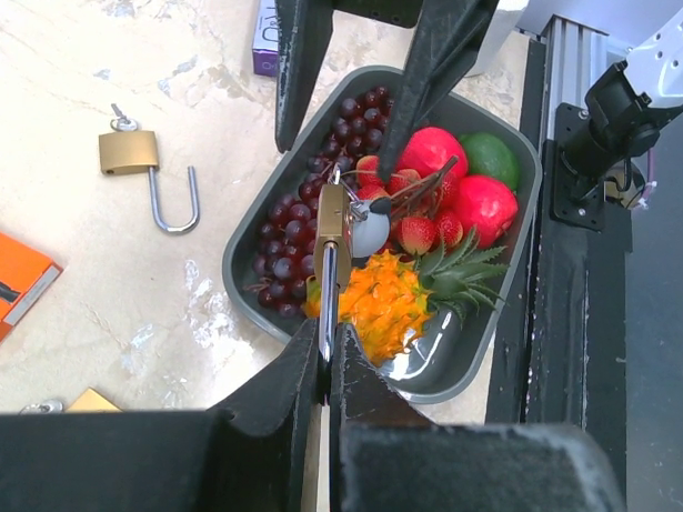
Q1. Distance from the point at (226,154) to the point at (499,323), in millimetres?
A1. About 365 millimetres.

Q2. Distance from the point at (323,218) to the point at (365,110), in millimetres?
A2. About 392 millimetres.

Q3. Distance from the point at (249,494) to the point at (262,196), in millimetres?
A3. About 384 millimetres.

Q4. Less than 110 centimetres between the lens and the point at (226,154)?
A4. Yes.

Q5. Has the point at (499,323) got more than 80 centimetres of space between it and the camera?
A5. No.

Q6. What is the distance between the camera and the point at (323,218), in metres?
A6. About 0.145 metres.

